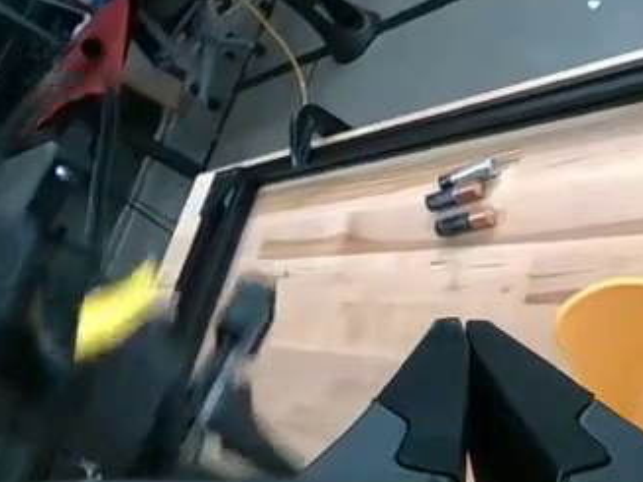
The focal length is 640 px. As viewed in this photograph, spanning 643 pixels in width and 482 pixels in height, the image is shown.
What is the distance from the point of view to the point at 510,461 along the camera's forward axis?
74 millimetres

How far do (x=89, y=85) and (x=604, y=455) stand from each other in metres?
2.37

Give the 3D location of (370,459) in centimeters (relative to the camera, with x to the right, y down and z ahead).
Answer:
(0.5, 2.1, 6.0)

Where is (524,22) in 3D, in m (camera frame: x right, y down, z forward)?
(0.621, -0.668, 1.879)

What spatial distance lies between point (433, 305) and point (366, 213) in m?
0.14

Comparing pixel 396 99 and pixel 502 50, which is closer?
pixel 502 50

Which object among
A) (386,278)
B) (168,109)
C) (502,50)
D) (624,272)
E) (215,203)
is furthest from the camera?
(168,109)

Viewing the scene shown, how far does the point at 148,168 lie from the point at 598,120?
3.56 metres

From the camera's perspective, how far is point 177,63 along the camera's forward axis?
353.8 cm

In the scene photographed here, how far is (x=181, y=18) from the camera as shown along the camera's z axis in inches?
133.12

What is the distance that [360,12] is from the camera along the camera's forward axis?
2.60 metres

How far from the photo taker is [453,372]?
8.0 cm

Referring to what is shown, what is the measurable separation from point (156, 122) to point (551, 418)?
378.8 cm

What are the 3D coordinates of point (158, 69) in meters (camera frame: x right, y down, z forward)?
(-0.847, -0.910, 3.533)

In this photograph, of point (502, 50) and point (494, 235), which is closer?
point (494, 235)

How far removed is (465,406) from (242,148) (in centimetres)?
301.5

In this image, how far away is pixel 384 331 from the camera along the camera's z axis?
0.49 metres

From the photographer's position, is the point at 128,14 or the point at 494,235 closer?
the point at 494,235

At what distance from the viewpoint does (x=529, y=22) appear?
185.5 cm

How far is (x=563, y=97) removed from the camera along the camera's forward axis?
0.43 metres

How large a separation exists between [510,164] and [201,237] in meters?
0.43

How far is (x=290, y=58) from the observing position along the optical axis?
304.3cm

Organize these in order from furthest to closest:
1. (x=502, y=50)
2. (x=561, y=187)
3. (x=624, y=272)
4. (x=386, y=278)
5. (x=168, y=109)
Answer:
(x=168, y=109) → (x=502, y=50) → (x=386, y=278) → (x=561, y=187) → (x=624, y=272)
